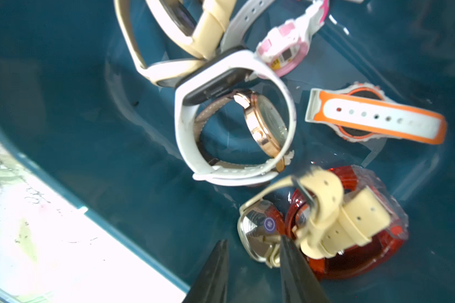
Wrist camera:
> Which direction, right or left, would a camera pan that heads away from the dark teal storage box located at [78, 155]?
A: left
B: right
B
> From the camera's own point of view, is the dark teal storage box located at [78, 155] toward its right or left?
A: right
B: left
B
